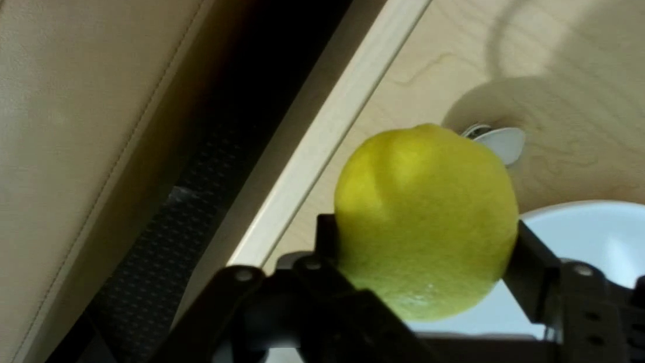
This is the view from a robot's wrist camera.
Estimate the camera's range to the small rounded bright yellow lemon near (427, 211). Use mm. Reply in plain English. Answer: The estimated depth of the small rounded bright yellow lemon near (427, 211) from the camera is 140 millimetres.
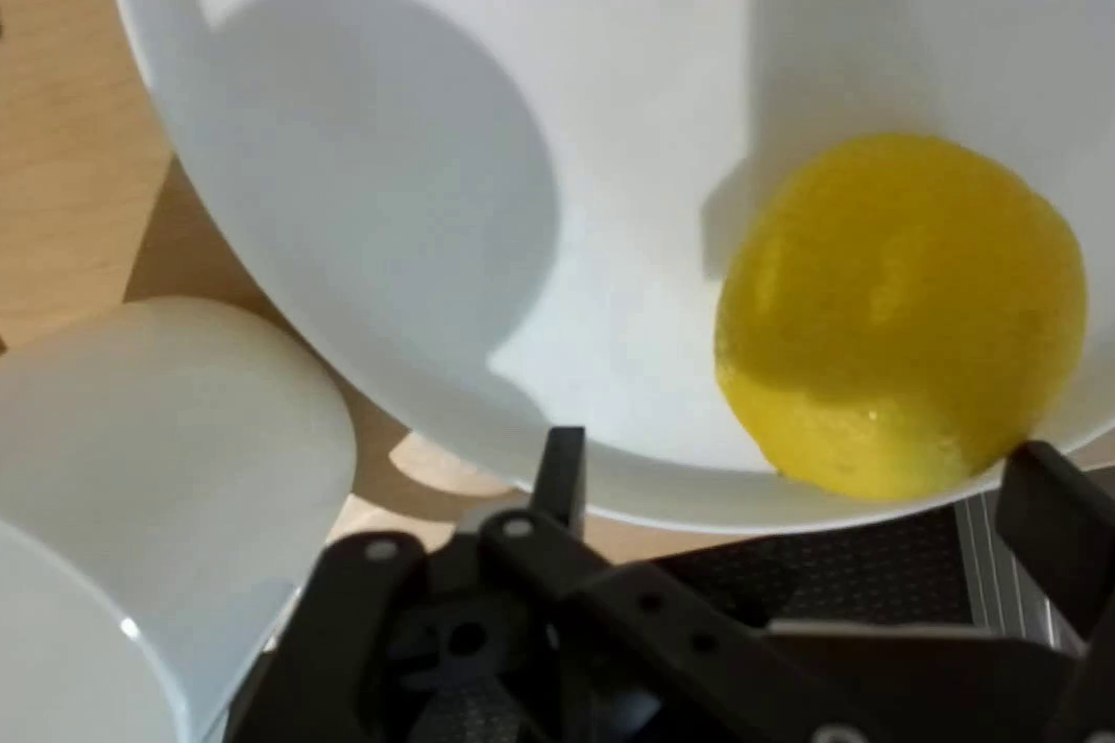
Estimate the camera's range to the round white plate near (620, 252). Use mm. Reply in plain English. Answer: The estimated depth of the round white plate near (620, 252) from the camera is 188 millimetres.
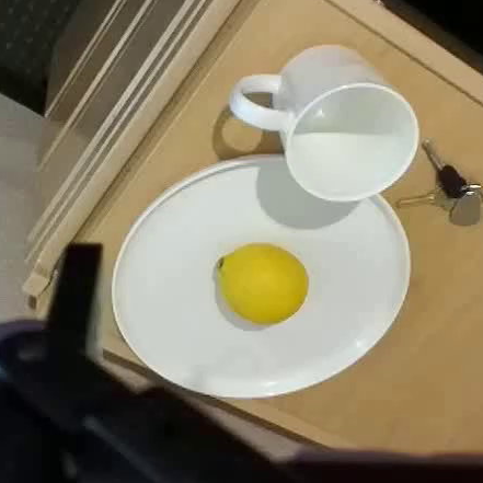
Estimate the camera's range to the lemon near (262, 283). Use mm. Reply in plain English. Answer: The estimated depth of the lemon near (262, 283) from the camera is 661 millimetres.
